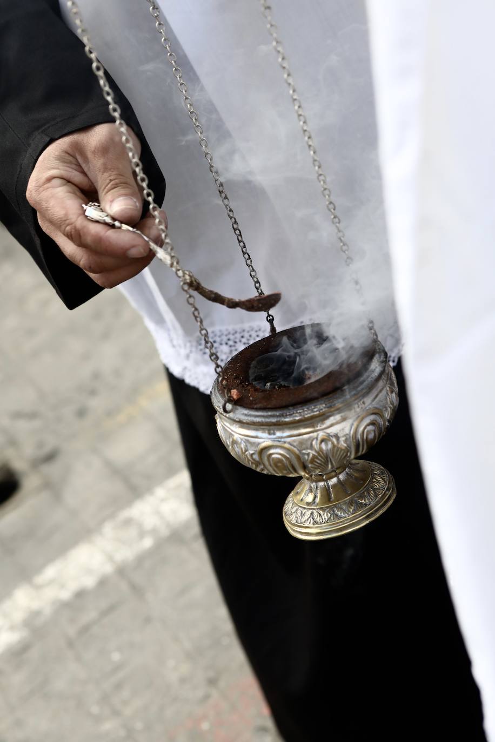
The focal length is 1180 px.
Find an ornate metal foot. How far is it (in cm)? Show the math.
Position in the image: (338, 500)
Edges: (285, 522), (392, 479)
Size in the image = √((392 − 285)² + (522 − 479)²) = 115 px
Real size ≈ 7.5 cm
Distance from the camera = focal length × real size ÷ size in the image = 1180 × 7.5 ÷ 115 = 77.0 cm
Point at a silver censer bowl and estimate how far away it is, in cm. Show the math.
Position in the image: (314, 437)
Edges: (240, 352), (381, 513)
Size in the image = √((381 − 240)² + (513 − 352)²) = 214 px
Real size ≈ 13.2 cm
Distance from the camera = focal length × real size ÷ size in the image = 1180 × 13.2 ÷ 214 = 72.8 cm
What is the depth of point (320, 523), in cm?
75.9
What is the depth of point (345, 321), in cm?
78.5
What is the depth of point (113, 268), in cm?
78.6
